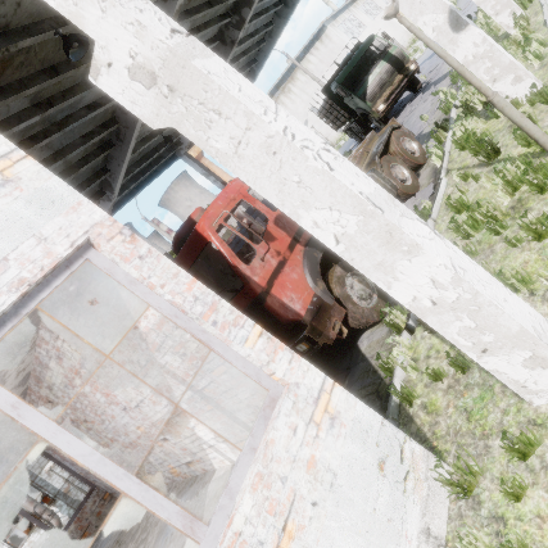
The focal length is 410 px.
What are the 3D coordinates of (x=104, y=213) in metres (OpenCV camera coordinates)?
(-1.53, -0.56, 3.66)

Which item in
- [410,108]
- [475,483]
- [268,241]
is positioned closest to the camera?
[475,483]

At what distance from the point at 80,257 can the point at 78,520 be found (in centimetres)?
1046

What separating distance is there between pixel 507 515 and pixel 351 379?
380 cm

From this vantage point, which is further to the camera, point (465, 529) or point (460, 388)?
point (460, 388)

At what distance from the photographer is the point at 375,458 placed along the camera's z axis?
3879 mm

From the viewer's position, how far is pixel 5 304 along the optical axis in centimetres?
295

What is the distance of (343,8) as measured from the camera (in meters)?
39.3

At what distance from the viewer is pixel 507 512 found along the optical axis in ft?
11.5

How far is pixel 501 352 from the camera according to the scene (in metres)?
3.59

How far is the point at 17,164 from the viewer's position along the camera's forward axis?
346 cm

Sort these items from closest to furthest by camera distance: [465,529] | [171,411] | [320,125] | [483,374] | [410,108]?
[465,529] → [483,374] → [171,411] → [410,108] → [320,125]

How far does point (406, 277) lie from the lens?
3441 mm

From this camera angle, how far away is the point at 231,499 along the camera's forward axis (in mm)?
3227

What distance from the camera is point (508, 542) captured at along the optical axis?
314 centimetres

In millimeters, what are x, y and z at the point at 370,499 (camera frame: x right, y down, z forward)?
(819, 1908, 3664)

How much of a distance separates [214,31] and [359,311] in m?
13.7

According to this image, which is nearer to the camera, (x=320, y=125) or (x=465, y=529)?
(x=465, y=529)

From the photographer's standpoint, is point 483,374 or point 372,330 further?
point 372,330

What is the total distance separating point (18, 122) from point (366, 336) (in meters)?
8.46

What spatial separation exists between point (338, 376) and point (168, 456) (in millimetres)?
3206

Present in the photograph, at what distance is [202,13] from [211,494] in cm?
1300

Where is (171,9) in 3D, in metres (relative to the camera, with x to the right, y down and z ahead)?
(-2.54, -6.57, 9.69)
